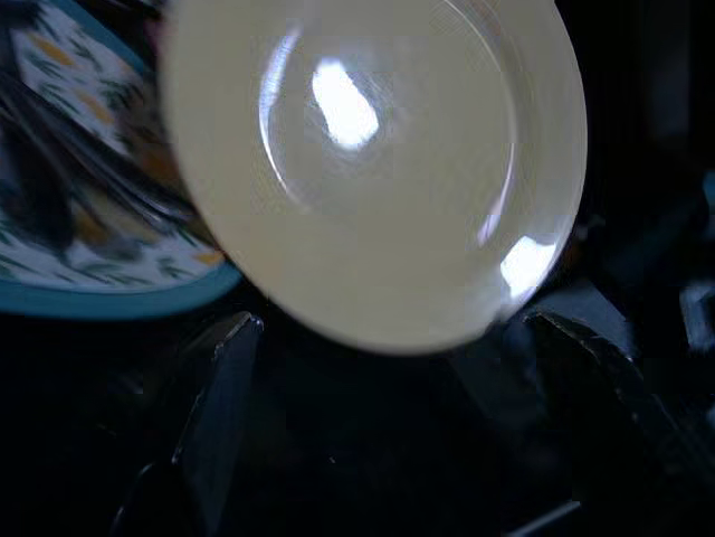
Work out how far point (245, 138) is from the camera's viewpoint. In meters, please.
About 0.177 meters
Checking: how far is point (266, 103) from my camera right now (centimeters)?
About 18.3 centimeters
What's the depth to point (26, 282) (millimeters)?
About 107 millimeters
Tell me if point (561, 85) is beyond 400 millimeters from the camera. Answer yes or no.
No
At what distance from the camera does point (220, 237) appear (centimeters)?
About 16.5 centimeters
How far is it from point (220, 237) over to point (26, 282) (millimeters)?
About 66 millimeters
